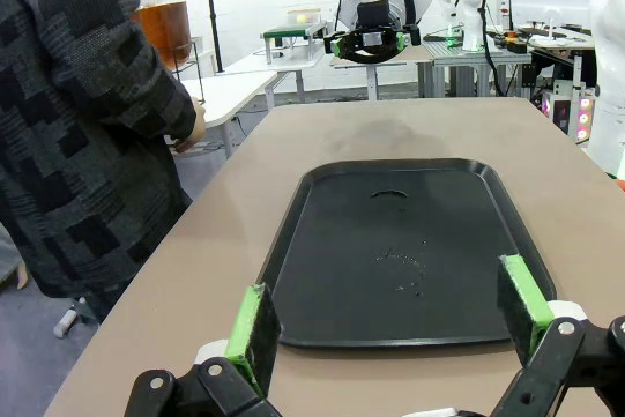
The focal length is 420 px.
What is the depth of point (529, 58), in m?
2.131
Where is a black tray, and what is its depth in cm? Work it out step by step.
Pixel: (399, 248)
Edges: (266, 257), (538, 250)
Apparent size = sqrt((538 - 266)**2 + (257 - 250)**2) = 272 px
Actual size ~ 26.9 cm
Depth = focal length * actual size / apparent size = 420 * 26.9 / 272 = 41.5 cm
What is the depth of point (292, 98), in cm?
377.1
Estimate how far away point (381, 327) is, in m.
0.327
